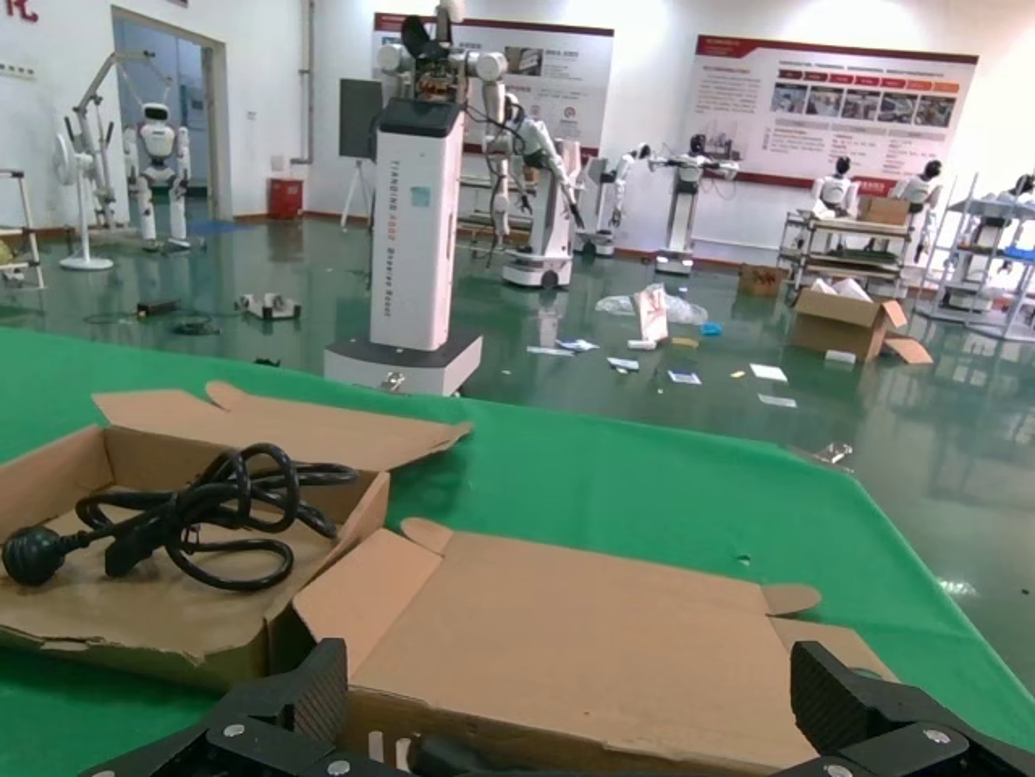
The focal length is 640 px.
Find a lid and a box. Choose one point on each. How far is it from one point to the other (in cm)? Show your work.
Lid: at (314, 433), depth ~ 63.2 cm
Box: at (159, 624), depth ~ 38.1 cm
Difference in the image plane ~ 10.1 cm
Depth difference = 63.2 - 38.1 = 25.1 cm
Total distance = sqrt(difference in the image plane**2 + depth difference**2) = sqrt(10.1**2 + 25.1**2) = 27.1 cm
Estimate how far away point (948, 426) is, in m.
3.289
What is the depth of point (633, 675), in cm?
33.9
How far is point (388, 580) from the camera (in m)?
0.388
